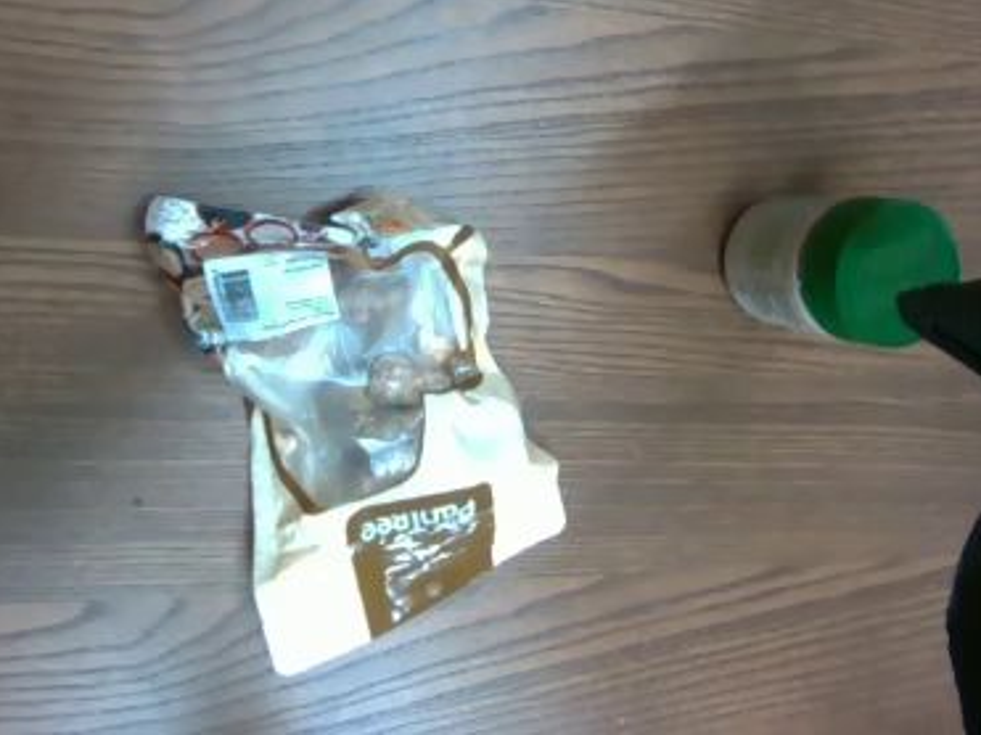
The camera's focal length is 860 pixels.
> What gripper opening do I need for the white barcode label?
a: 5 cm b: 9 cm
a
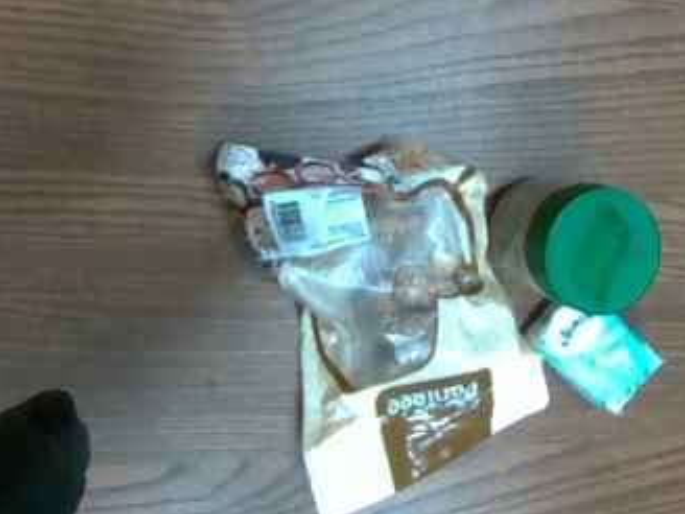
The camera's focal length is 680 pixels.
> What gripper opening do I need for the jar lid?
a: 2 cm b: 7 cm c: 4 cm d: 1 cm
b
